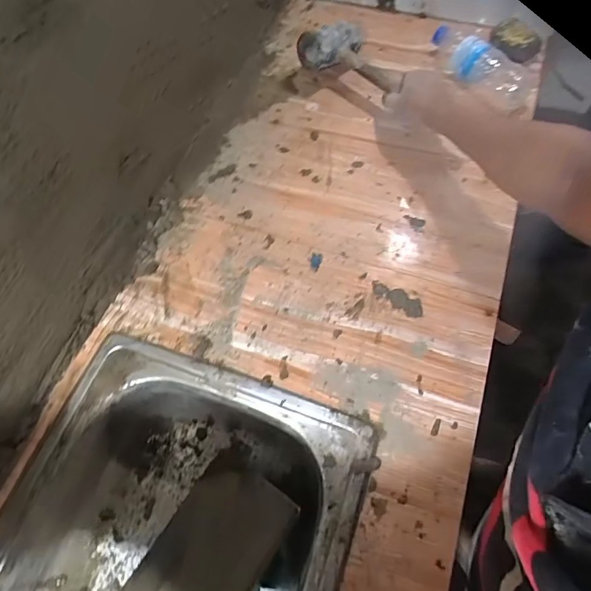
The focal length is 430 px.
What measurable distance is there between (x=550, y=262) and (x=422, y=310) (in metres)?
1.159

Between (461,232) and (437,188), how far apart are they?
3.63 inches

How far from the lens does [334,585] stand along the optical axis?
1.502ft

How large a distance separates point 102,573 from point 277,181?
24.70 inches

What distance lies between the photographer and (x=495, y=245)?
630 mm

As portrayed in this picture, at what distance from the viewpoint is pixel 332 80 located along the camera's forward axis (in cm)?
80.9

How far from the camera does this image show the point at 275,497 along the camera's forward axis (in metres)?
0.541

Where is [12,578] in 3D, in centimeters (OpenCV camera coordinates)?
(-33.1, 33.1, 50.3)

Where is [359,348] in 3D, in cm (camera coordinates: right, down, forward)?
(8.5, 7.1, 57.4)

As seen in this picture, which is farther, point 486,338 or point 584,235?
point 486,338

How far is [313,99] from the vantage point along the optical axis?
79.7 centimetres

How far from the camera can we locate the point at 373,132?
0.748 meters

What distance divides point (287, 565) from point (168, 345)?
13.04 inches

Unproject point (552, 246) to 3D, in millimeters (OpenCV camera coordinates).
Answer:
(871, -167, 1456)

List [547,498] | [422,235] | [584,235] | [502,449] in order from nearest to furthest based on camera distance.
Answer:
[547,498] → [584,235] → [422,235] → [502,449]

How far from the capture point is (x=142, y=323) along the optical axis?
0.600 metres

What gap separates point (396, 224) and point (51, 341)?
0.510 meters

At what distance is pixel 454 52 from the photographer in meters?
0.789

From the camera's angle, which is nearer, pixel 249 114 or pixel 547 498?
pixel 547 498

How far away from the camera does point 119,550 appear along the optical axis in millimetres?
598

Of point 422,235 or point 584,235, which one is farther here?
point 422,235

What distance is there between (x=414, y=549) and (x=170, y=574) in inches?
11.81

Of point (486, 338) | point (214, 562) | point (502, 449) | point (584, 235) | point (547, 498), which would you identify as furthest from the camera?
point (502, 449)
